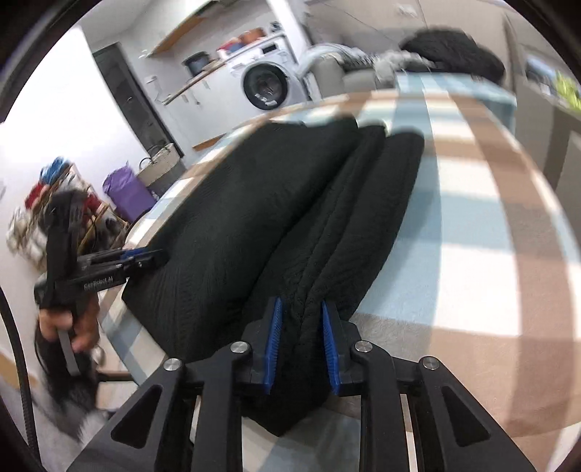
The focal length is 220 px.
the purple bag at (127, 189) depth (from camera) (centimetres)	122.6
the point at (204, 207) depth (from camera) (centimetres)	23.9
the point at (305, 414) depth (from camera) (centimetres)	9.5
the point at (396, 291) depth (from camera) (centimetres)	12.2
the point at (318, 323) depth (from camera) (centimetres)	11.0
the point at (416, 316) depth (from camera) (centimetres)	10.8
